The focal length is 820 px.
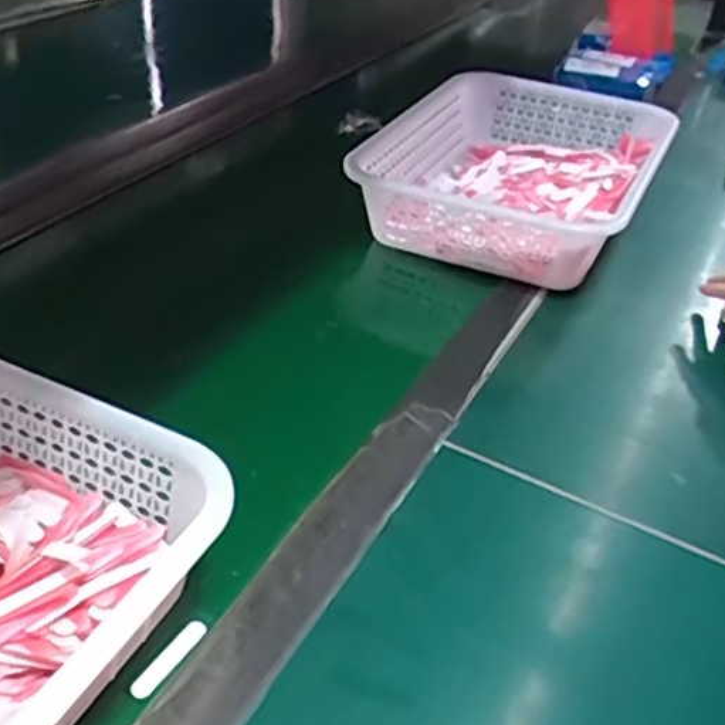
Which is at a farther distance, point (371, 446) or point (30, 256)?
point (30, 256)

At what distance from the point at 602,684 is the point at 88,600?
28.4 cm

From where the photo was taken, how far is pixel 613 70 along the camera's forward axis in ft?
3.816

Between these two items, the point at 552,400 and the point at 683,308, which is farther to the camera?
the point at 683,308

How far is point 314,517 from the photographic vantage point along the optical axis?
509mm

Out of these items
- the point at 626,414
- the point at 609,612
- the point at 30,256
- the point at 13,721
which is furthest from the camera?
the point at 30,256

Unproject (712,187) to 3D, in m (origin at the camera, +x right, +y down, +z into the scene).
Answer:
(0.448, -0.223, 1.041)

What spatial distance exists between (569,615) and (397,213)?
0.430m

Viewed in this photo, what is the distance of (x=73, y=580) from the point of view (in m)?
0.433

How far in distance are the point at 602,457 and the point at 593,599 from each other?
14.2cm

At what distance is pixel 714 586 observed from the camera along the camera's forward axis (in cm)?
50.2

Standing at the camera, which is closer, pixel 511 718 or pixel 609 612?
pixel 511 718

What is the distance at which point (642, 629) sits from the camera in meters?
0.472

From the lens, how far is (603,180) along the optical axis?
87.1cm

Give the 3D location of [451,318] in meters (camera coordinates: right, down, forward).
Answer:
(0.089, -0.044, 0.815)

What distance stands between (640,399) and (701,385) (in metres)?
0.072

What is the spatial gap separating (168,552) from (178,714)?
0.082 meters

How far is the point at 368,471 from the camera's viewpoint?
1.808 feet

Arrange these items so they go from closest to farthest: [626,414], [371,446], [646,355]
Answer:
[371,446]
[626,414]
[646,355]

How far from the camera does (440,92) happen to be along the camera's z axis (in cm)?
98.8

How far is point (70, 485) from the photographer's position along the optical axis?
1.617ft

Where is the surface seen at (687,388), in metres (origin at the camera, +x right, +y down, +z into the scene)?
(0.269, 0.021, 0.669)

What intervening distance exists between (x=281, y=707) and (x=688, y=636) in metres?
0.241
